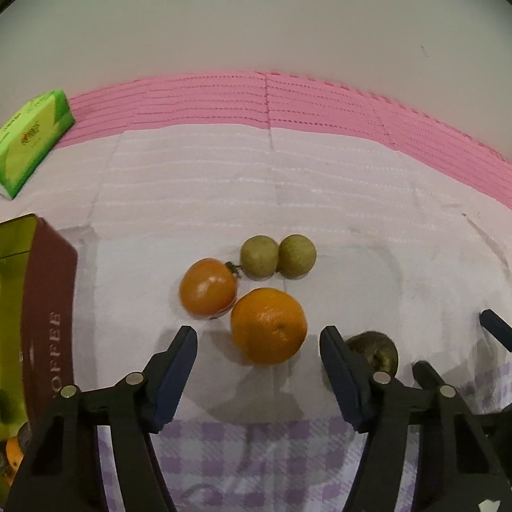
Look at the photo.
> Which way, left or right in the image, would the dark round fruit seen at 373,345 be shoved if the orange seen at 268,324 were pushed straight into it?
right
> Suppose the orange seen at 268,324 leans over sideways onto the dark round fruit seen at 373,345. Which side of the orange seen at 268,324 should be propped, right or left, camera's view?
right
